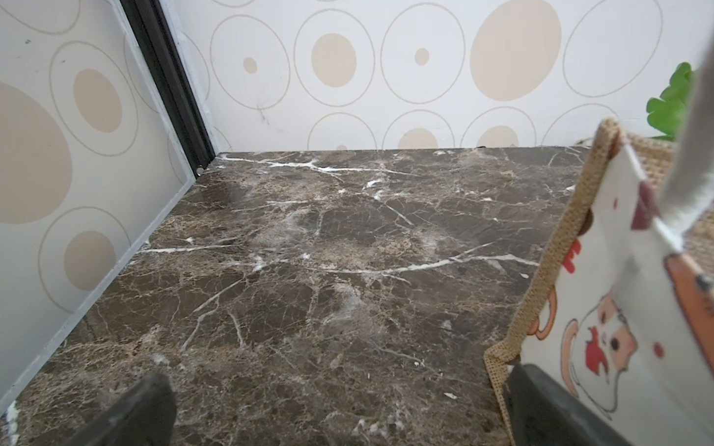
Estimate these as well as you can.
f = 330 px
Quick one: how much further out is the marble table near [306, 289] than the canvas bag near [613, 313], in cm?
17.2 cm
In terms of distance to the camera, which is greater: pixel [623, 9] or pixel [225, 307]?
pixel [623, 9]
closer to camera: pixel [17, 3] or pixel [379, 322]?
pixel [379, 322]
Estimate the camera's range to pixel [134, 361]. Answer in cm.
23.3 cm
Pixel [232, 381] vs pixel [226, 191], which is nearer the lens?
pixel [232, 381]
